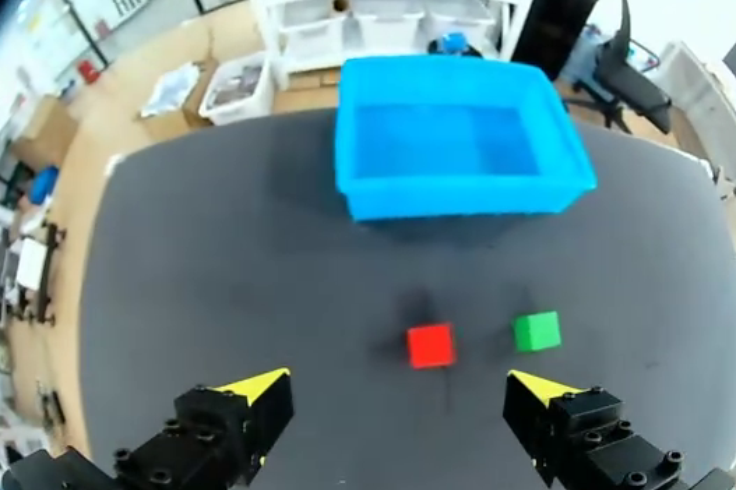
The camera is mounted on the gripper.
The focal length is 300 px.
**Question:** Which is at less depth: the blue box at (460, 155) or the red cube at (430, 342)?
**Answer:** That's the red cube.

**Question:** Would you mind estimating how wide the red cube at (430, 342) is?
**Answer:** Around 33 millimeters across.

